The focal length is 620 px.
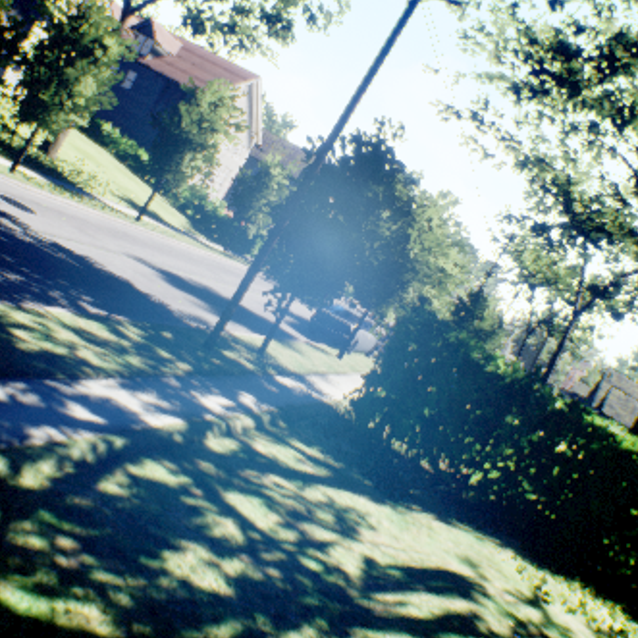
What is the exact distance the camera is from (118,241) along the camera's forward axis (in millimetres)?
19987

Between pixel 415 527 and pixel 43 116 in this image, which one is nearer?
pixel 415 527

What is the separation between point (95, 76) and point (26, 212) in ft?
19.4

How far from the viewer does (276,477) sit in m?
9.39

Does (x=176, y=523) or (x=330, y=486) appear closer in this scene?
(x=176, y=523)

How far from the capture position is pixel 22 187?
19307 mm

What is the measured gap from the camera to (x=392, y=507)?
10.8 m

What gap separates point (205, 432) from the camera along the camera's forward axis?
9.35 m

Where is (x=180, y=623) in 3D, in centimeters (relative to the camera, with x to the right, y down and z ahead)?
(-111, 241, 534)

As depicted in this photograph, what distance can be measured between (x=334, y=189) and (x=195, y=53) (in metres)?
42.0

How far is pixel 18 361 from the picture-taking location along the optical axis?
25.8ft

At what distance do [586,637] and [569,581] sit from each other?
87.1 inches

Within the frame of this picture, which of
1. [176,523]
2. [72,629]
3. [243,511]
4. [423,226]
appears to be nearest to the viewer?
[72,629]

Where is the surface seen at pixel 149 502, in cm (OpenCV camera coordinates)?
(-179, 189, 687)

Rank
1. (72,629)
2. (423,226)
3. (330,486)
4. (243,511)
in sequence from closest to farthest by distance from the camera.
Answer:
(72,629) < (243,511) < (330,486) < (423,226)

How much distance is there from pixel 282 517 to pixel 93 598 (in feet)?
11.1

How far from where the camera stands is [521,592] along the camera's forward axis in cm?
920

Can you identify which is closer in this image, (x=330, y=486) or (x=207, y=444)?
(x=207, y=444)

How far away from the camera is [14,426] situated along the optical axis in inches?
256

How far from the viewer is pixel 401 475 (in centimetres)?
1317

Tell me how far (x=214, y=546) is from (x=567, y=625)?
17.2 ft

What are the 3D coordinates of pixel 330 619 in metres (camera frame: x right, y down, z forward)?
(0.12, 2.91, 6.50)

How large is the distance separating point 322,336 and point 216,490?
18852 millimetres
